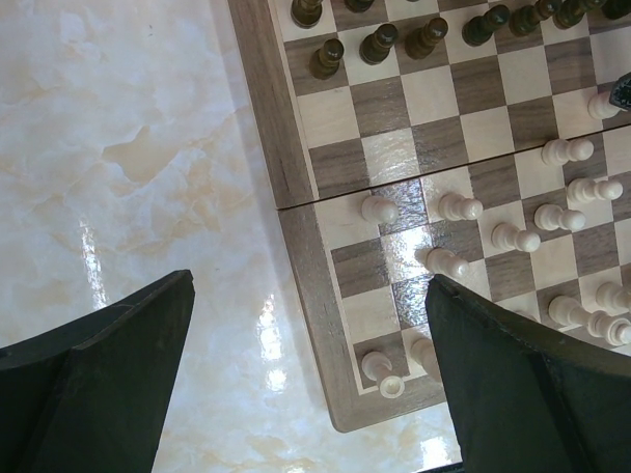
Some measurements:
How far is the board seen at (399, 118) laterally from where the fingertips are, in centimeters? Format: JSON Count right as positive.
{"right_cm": 5.2}
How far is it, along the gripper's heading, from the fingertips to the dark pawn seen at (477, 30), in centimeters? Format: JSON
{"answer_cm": 14.8}
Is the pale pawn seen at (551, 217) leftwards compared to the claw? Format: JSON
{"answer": false}
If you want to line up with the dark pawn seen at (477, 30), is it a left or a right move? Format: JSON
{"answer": "right"}
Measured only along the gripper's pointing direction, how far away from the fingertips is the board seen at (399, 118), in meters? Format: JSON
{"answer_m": 0.119}
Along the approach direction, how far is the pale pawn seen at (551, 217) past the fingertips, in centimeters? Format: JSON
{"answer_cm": 8.1}
